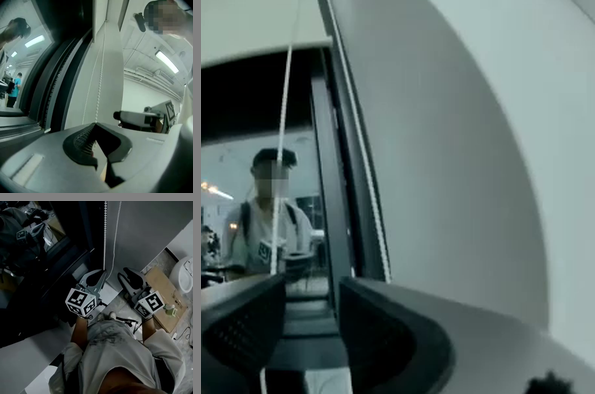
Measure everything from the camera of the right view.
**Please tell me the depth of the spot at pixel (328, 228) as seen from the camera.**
307 millimetres.

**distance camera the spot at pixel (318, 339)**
280 millimetres.

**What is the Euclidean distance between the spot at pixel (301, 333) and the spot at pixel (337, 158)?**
302 millimetres.

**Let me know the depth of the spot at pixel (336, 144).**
336 millimetres.

